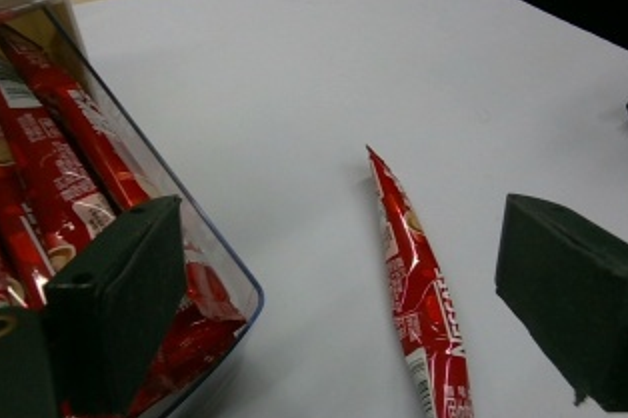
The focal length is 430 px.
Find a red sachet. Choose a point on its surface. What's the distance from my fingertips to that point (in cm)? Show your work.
Where the fingertips would meet: at (347, 213), depth ≈ 11.2 cm
Red sachet: at (425, 311), depth ≈ 17.3 cm
Ahead = object depth − fingertip depth = 17.3 − 11.2 = 6.1 cm
Right of the fingertips ≈ 3.7 cm
Down from the fingertips ≈ 4.3 cm
Distance = √(ahead² + right² + down²) = √(6.1² + 3.7² + 4.3²) = 8.3 cm
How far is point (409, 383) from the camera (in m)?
0.167
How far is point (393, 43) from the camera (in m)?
0.342
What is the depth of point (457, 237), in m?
0.216
